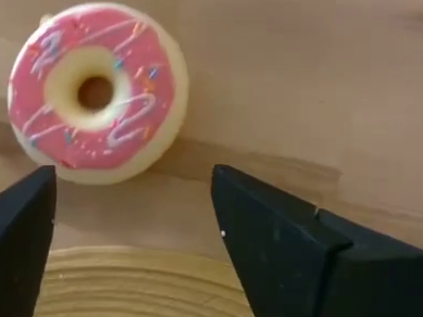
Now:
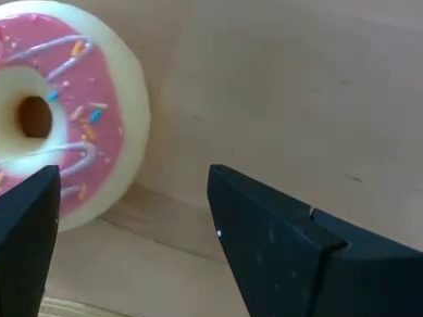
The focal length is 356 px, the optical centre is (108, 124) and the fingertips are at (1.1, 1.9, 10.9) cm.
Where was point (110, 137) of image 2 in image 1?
[165, 89]
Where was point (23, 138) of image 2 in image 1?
[86, 107]
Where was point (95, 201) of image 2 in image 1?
[157, 140]
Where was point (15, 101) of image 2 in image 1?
[80, 80]
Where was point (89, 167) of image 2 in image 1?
[150, 113]
